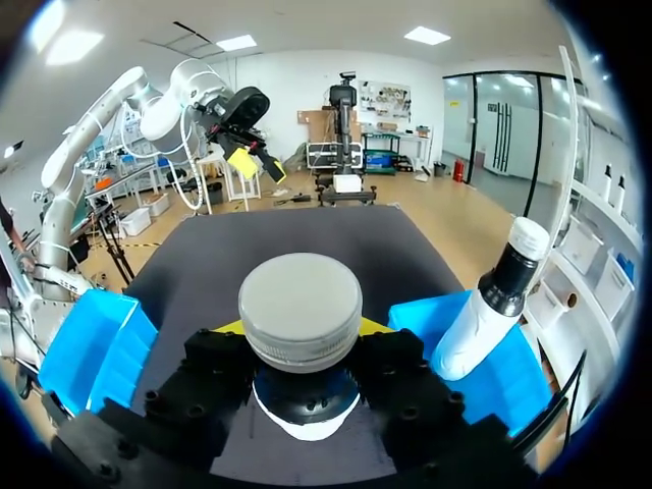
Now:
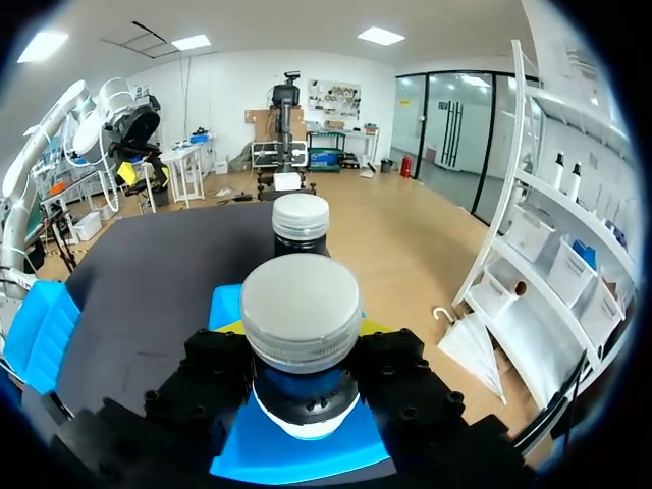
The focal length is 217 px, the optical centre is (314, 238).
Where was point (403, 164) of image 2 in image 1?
[456, 168]
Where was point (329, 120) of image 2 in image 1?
[382, 122]
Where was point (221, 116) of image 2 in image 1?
[273, 116]
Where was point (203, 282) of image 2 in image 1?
hidden
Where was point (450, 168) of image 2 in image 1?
[501, 173]
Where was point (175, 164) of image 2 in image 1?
[229, 163]
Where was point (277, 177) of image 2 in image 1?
[338, 179]
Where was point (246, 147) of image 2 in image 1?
[300, 147]
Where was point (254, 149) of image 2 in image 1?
[309, 149]
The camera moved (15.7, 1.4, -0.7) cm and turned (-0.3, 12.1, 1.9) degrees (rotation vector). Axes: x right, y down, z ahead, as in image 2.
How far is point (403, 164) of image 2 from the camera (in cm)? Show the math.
Match in image 1: (456, 168)
Lens distortion: too large to triangulate
Estimated depth ≈ 379.2 cm
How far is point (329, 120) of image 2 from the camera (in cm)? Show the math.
Match in image 1: (382, 122)
Lens distortion: too large to triangulate
Estimated depth ≈ 377.1 cm
